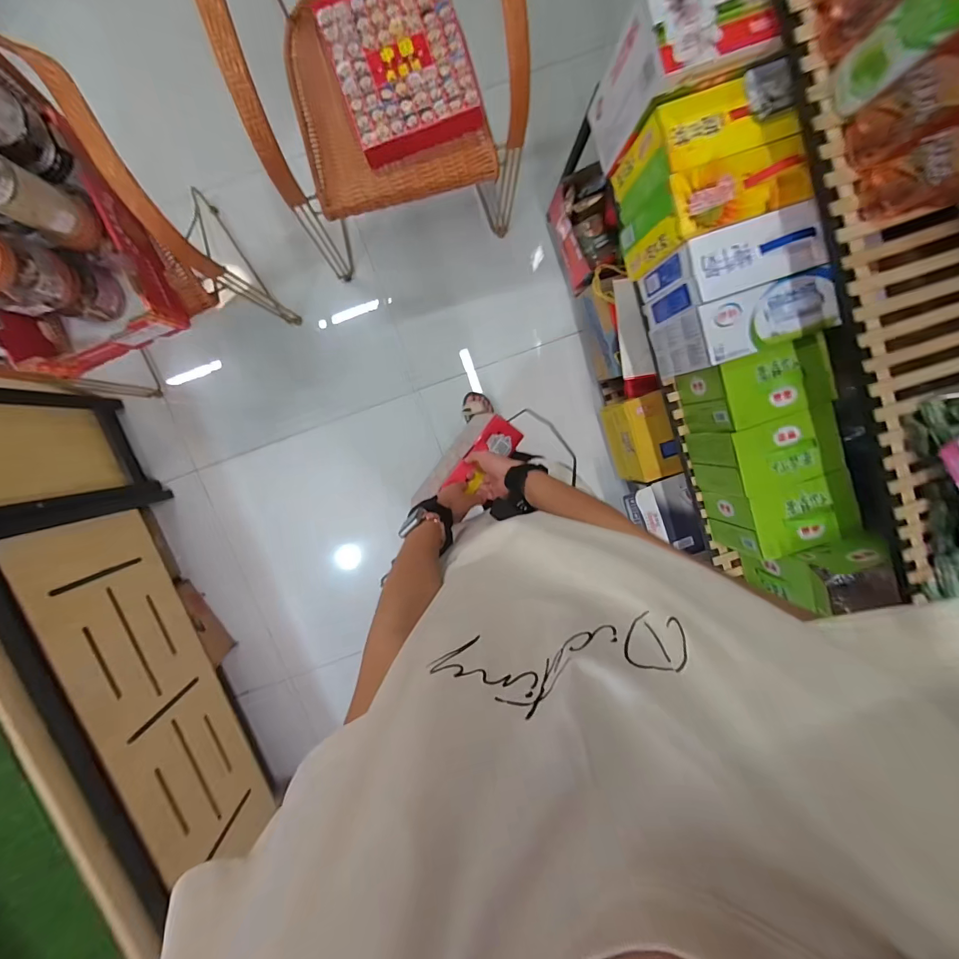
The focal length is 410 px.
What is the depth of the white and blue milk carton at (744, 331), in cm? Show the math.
Opposite edges: (653, 350), (837, 300)
True span ≈ 39.1 cm
Span in pixels = √((837 − 653)² + (350 − 300)²) = 191 px
Distance = focal length × true span ÷ span in pixels = 410 × 39.1 ÷ 191 = 83.9 cm
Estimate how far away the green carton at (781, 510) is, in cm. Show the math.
Opposite edges: (711, 529), (858, 507)
True span ≈ 32.9 cm
Span in pixels = √((858 − 711)² + (529 − 507)²) = 149 px
Distance = focal length × true span ÷ span in pixels = 410 × 32.9 ÷ 149 = 90.5 cm
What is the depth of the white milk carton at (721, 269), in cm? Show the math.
Opposite edges: (640, 293), (822, 229)
True span ≈ 38.5 cm
Span in pixels = √((822 − 640)² + (293 − 229)²) = 193 px
Distance = focal length × true span ÷ span in pixels = 410 × 38.5 ÷ 193 = 81.8 cm
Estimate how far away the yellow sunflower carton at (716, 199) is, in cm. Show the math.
Opposite edges: (623, 243), (805, 157)
True span ≈ 38.4 cm
Span in pixels = √((805 − 623)² + (243 − 157)²) = 201 px
Distance = focal length × true span ÷ span in pixels = 410 × 38.4 ÷ 201 = 78.3 cm
